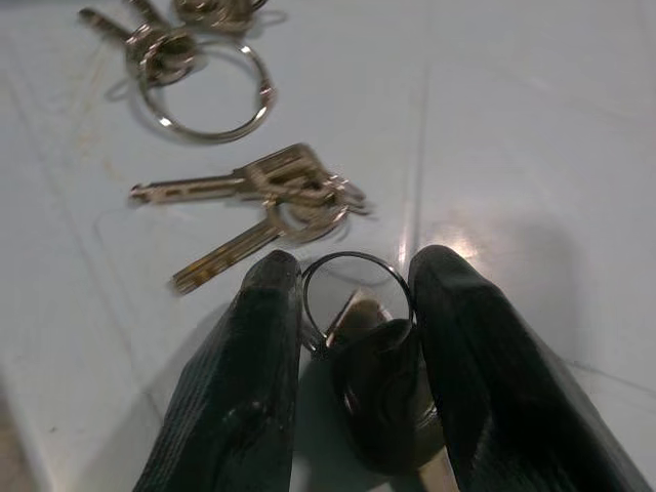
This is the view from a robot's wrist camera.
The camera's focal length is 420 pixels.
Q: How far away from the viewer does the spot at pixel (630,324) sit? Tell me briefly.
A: Estimated at 12.2 centimeters.
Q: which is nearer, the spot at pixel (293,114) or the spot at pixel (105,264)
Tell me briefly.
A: The spot at pixel (105,264), it seems.
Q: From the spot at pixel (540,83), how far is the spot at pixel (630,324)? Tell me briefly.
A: Straight line: 9.2 centimeters.
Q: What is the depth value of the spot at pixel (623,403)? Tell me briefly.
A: Roughly 11.3 centimeters from the viewpoint.
